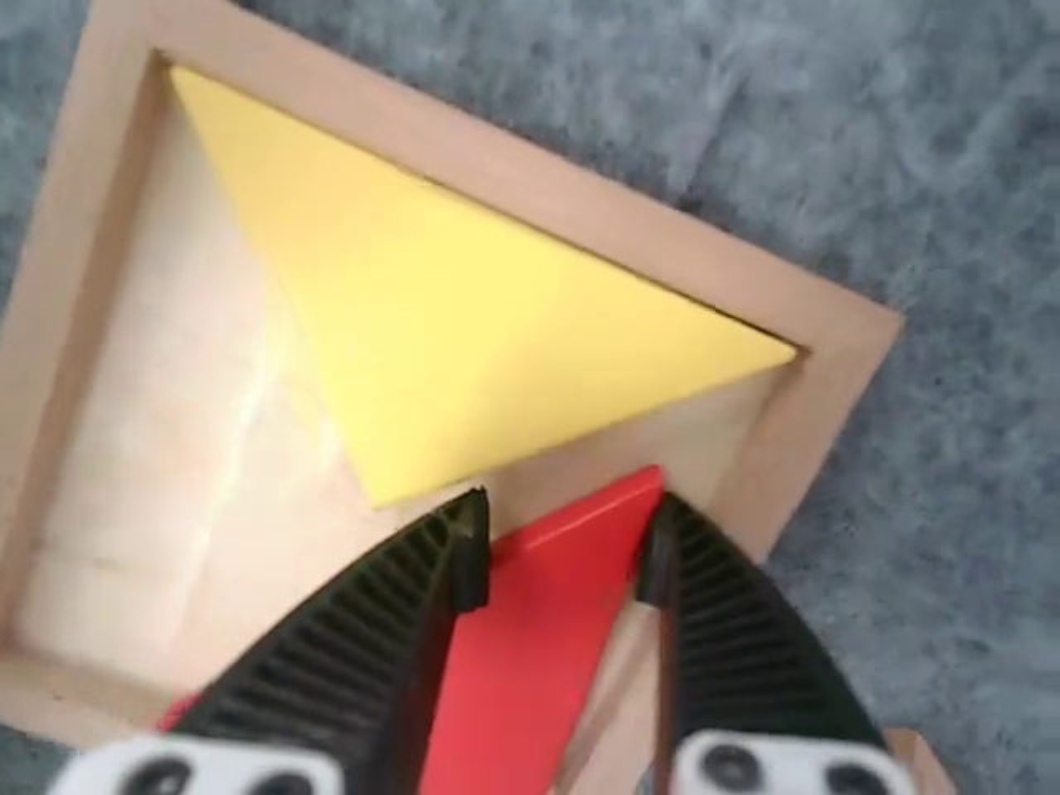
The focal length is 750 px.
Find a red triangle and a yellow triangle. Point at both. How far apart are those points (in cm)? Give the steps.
Red triangle: pixel (530, 664), depth ≈ 12.8 cm
Yellow triangle: pixel (449, 332), depth ≈ 11.7 cm
Offset in the image plane ≈ 5.7 cm
Depth offset = 12.8 - 11.7 = 1.1 cm
Total distance = sqrt(offset in the image plane^2 + depth offset^2) = sqrt(5.7^2 + 1.1^2) = 5.8 cm
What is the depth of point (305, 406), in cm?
12.4
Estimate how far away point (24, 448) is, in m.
0.128
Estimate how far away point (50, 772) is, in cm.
14.6
